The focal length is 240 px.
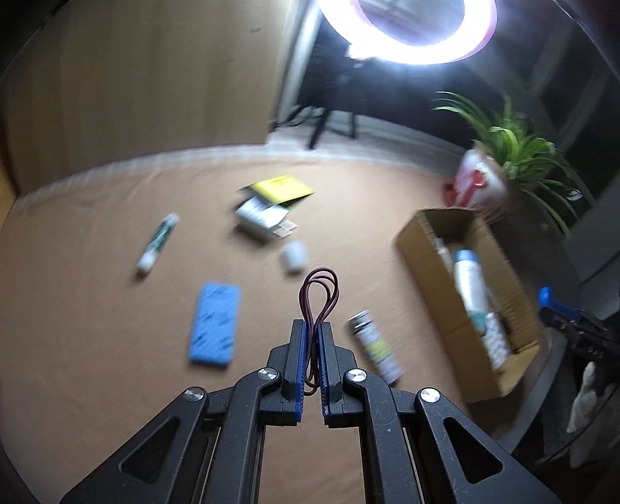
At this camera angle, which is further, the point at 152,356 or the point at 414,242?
the point at 414,242

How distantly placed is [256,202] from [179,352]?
0.186 metres

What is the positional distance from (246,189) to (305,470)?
31.6 cm

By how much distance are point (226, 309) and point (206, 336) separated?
0.108ft

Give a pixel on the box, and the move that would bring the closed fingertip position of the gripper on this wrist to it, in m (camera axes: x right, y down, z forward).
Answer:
[426, 248], offset (0.141, -0.054, 0.139)

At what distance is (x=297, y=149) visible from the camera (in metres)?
0.399

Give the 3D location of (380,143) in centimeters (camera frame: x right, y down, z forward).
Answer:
(16.7, -29.5, 51.3)

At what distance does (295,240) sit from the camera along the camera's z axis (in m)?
0.285

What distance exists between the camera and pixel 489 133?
0.305 meters

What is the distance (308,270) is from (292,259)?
0.90 inches

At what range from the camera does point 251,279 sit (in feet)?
0.801

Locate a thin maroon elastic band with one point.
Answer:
(319,283)

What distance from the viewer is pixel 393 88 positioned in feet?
1.565

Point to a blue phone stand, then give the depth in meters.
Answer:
[215,322], 0.204 meters

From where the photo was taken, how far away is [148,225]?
241mm

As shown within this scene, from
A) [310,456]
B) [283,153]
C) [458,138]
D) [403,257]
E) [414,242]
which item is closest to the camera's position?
[310,456]

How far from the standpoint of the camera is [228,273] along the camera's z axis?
24.1cm

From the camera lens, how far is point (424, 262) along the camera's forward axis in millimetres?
278

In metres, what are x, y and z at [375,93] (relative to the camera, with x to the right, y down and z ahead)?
(0.166, -0.442, 0.487)

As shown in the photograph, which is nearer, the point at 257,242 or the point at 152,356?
the point at 152,356
